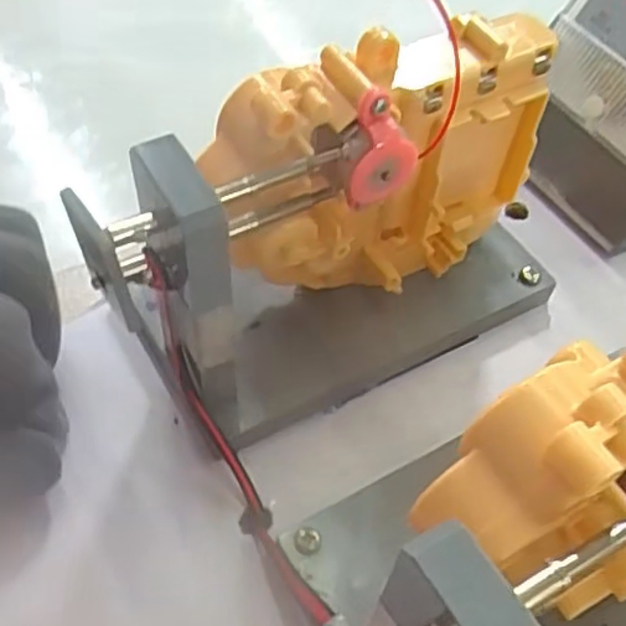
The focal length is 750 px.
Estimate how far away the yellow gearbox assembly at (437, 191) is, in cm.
19.7
